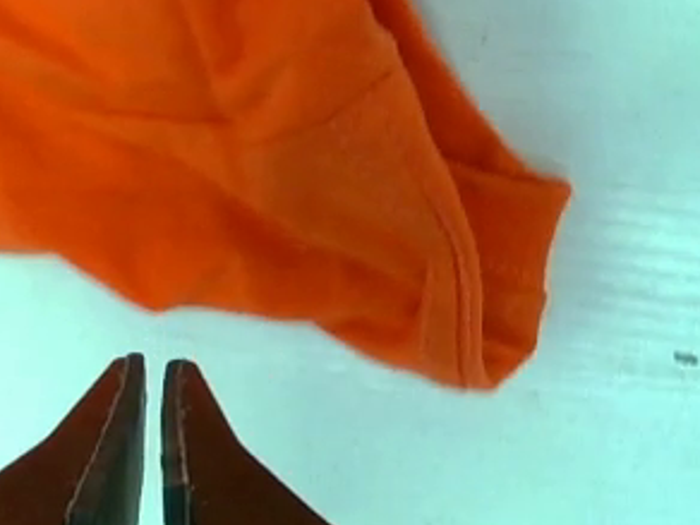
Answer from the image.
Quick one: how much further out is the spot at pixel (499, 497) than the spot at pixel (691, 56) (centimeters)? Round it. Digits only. 4
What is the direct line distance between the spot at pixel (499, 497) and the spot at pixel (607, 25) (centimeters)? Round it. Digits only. 11
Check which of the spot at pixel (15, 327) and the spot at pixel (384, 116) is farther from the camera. spot at pixel (15, 327)
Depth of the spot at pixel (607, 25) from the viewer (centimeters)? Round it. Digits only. 19
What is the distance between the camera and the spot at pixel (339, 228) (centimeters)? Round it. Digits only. 18
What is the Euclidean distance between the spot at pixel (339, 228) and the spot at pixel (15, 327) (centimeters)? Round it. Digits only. 10
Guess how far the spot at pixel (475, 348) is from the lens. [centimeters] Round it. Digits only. 19
